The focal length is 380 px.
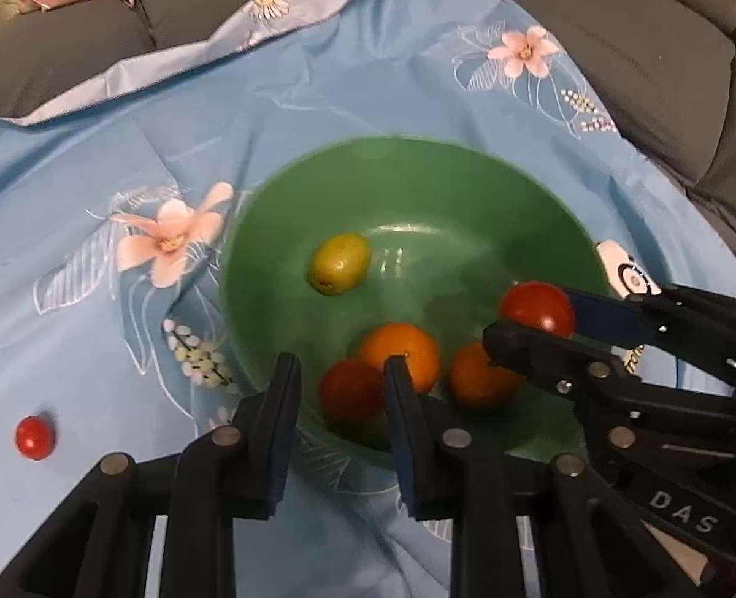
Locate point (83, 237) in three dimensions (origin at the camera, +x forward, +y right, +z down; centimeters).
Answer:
(25.7, -24.7, -4.9)

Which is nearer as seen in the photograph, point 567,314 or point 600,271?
point 567,314

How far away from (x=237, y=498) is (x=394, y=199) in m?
0.229

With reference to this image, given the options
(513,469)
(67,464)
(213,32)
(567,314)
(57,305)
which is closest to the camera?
(513,469)

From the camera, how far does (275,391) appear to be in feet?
0.316

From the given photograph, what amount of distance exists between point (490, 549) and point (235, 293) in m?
0.151

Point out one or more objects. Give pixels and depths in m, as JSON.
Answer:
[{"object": "red tomato", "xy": [351, 391], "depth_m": 0.170}, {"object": "grey sofa", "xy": [621, 24], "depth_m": 0.409}, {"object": "green bowl", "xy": [468, 190], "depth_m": 0.249}, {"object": "yellow-green fruit", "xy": [339, 262], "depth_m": 0.235}]

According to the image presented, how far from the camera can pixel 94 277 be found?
0.224 m

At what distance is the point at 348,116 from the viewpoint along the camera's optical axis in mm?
386

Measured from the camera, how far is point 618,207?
1.106 feet

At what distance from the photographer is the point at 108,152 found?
0.324m

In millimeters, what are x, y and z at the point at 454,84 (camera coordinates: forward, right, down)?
(469, 129, -305)

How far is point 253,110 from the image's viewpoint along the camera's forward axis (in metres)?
0.339

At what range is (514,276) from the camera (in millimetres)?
252

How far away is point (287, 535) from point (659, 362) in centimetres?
30.2

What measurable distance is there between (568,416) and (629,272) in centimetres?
20.2

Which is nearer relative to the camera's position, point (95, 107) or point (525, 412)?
point (525, 412)

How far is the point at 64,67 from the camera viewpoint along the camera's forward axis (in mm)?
297
